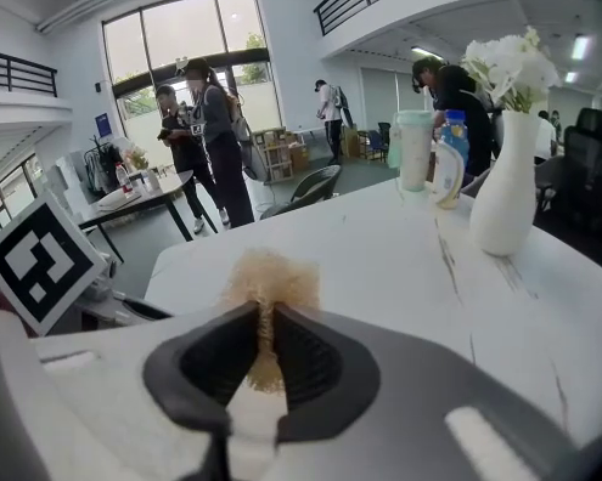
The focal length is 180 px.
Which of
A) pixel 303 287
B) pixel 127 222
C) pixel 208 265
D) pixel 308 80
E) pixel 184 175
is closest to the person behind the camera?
pixel 303 287

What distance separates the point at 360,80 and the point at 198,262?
565.2 cm

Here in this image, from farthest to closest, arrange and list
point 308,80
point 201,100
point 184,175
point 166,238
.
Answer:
point 308,80 > point 166,238 > point 184,175 > point 201,100

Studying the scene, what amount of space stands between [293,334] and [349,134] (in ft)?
15.358

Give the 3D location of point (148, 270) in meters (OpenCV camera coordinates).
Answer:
(-1.535, 0.363, 1.509)

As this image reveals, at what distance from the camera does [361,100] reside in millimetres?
3989

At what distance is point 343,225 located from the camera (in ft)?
1.138

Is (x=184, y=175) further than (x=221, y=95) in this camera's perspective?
Yes

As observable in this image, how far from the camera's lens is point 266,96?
10.918 feet

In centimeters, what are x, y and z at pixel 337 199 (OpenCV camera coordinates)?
(8.9, -9.6, 43.6)

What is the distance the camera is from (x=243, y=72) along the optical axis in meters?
2.865

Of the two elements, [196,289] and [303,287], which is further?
[196,289]

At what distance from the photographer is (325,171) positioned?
3.695 feet

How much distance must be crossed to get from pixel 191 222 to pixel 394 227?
7.959ft

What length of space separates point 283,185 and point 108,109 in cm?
407.0

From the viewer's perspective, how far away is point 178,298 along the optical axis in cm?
22.8

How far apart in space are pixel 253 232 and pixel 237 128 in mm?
1194

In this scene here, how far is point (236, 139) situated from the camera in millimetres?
1175

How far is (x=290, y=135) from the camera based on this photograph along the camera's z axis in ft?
10.979

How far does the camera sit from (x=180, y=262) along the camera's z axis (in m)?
0.291

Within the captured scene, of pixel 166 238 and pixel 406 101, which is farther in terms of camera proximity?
pixel 406 101

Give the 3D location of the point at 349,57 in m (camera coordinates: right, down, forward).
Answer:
(1.453, -4.472, 3.289)

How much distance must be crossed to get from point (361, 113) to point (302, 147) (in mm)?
2369
